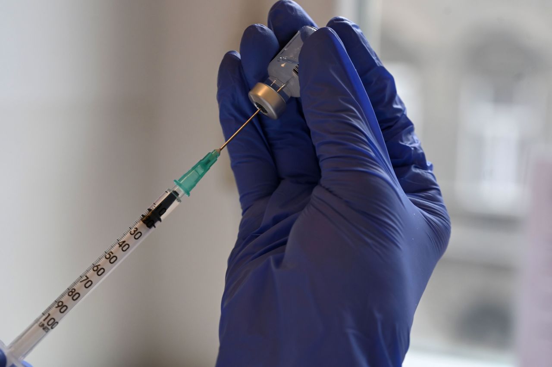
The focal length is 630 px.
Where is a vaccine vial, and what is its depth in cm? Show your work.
Pixel: (281, 77)
Endpoints: (263, 112), (307, 25)
Size in pixels = sqrt((307 - 263)^2 + (112 - 25)^2) = 97 px
Physical size: about 3.3 cm
Depth = focal length * physical size / size in pixels = 630 * 3.3 / 97 = 21.4 cm
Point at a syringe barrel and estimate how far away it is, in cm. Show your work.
Pixel: (95, 274)
Endpoints: (11, 355), (180, 189)
Size in pixels = sqrt((180 - 11)^2 + (355 - 189)^2) = 237 px
Physical size: about 7.4 cm
Depth = focal length * physical size / size in pixels = 630 * 7.4 / 237 = 19.7 cm
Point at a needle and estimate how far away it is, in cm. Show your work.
Pixel: (245, 123)
Endpoints: (218, 152), (285, 83)
Size in pixels = sqrt((285 - 218)^2 + (152 - 83)^2) = 96 px
Physical size: about 3.2 cm
Depth = focal length * physical size / size in pixels = 630 * 3.2 / 96 = 21.0 cm
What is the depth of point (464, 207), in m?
0.285
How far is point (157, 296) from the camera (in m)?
0.275
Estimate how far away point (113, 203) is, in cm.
24.9
